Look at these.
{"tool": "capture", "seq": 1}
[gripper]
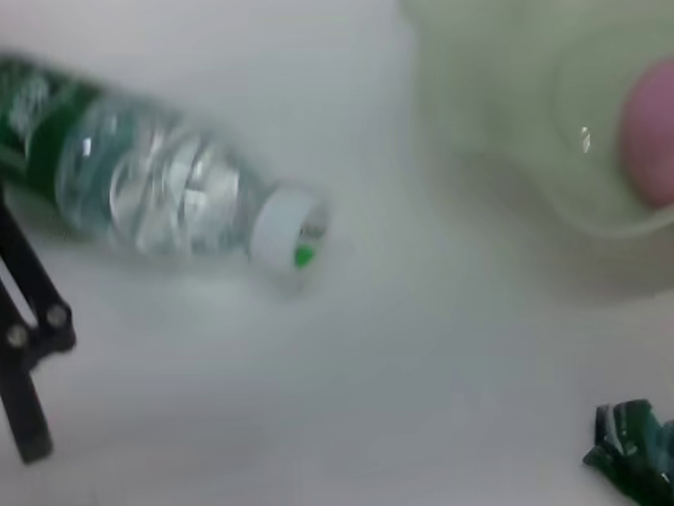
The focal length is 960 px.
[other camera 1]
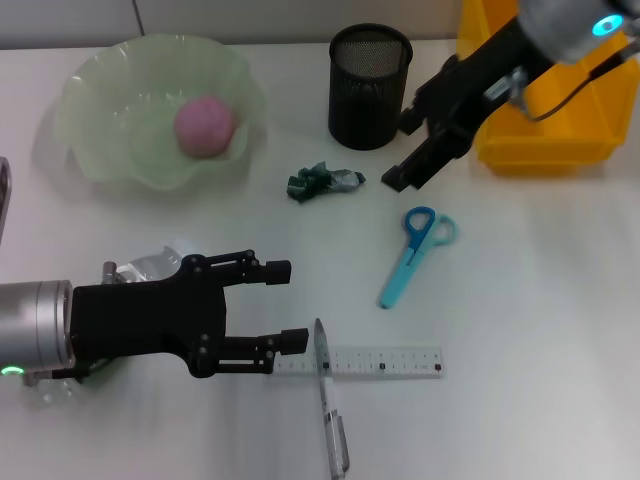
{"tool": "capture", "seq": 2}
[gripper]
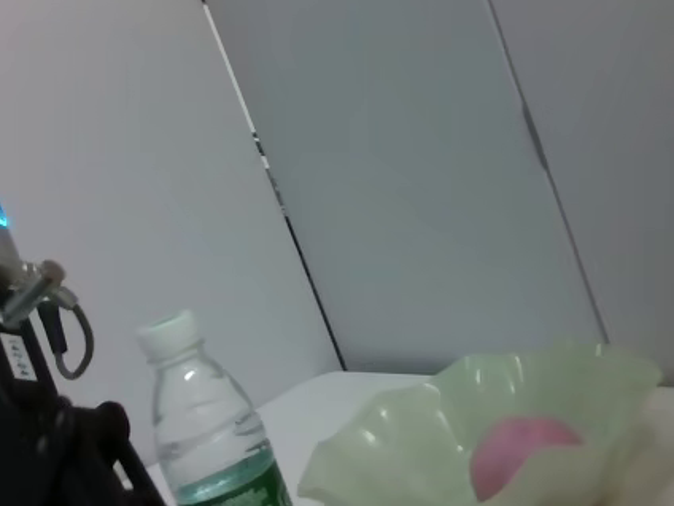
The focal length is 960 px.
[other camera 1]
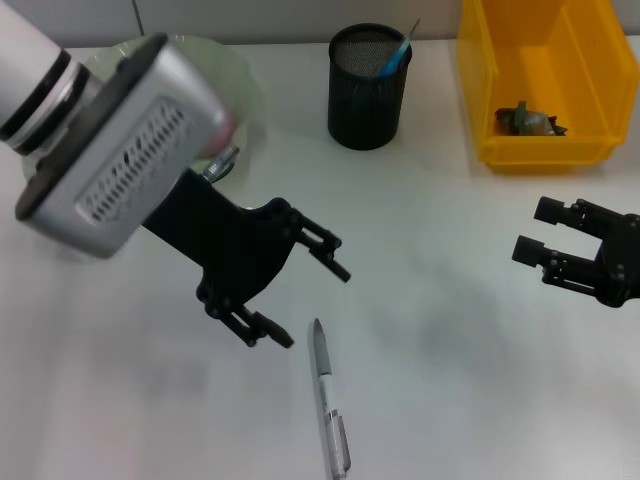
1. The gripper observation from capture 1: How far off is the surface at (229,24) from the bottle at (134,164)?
approximately 136 millimetres
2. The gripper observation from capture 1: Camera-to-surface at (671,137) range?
approximately 353 millimetres
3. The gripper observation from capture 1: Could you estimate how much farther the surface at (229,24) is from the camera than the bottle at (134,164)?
approximately 109 millimetres
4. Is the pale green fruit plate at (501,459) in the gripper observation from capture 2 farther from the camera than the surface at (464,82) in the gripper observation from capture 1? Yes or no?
yes
